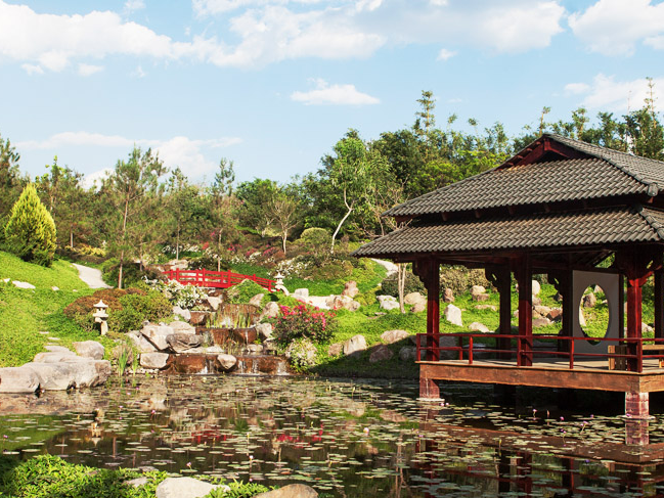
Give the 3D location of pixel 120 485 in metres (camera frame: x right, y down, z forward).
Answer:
(-1.76, 1.98, 7.11)

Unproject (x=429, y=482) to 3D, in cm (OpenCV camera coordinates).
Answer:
(99, 236, 831)

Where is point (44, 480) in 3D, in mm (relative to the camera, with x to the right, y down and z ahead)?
(-2448, 1980, 7321)

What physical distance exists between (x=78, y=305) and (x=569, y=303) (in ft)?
48.1

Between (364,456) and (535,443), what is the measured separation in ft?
8.20

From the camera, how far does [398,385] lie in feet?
66.4

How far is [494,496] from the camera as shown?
24.9 ft

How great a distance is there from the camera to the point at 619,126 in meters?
52.5

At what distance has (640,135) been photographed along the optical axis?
50.2 metres

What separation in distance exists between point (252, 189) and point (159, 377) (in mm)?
42078

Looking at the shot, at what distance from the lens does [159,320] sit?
26.7m

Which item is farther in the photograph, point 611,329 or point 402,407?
point 611,329

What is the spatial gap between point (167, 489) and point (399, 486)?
2.36 metres

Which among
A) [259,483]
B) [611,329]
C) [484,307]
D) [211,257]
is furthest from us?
[211,257]

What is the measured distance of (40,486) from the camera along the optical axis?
721 cm

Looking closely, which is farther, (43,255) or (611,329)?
(43,255)

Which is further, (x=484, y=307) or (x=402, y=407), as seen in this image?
(x=484, y=307)

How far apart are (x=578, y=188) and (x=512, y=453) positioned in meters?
6.41

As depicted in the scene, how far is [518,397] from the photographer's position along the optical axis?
16200mm

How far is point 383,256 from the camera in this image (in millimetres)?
16365

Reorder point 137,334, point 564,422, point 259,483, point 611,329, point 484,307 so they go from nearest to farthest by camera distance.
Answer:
point 259,483, point 564,422, point 611,329, point 137,334, point 484,307

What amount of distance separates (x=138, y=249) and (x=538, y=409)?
2232 centimetres

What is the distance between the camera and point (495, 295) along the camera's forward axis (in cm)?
3485
